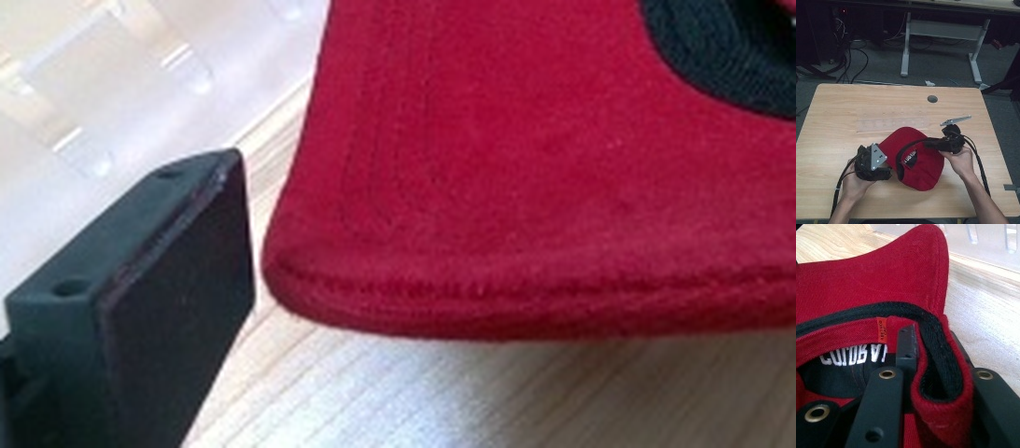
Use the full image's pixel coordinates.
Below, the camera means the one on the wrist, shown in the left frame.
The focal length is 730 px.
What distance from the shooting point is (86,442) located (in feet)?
0.24

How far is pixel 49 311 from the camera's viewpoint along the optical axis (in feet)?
0.23

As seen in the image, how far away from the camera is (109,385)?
0.233 feet

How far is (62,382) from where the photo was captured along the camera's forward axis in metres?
0.07

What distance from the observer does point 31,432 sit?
0.224ft

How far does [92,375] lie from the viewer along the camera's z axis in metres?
0.07

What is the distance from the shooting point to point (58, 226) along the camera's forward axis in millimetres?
246

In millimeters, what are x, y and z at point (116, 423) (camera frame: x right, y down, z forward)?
(-26, 18, 72)

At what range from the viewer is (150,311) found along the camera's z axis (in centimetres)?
7.7

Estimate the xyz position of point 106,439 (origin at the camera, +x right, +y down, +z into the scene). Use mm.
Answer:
(-27, 20, 72)

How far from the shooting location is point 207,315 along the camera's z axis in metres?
0.09
